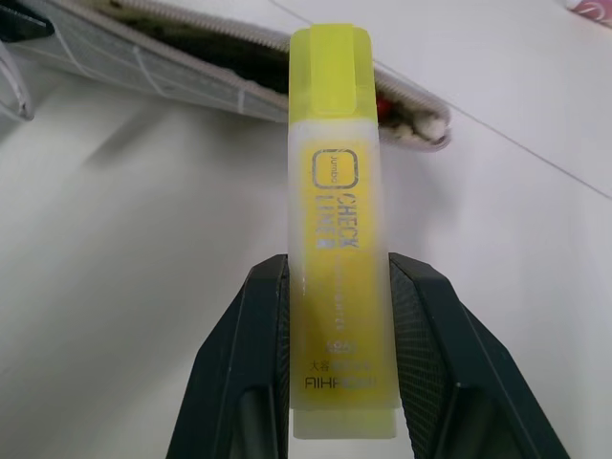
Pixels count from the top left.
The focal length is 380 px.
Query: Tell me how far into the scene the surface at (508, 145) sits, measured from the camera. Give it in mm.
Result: I'd estimate 282 millimetres.
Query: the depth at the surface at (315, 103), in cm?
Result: I'd say 10.4 centimetres.
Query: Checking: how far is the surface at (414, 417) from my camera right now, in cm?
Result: About 7.2 centimetres from the camera.
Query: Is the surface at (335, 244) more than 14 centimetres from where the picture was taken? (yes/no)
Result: no
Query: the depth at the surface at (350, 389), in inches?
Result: That's 3.2 inches.
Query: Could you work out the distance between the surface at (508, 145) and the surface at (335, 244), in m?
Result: I get 0.251 metres.
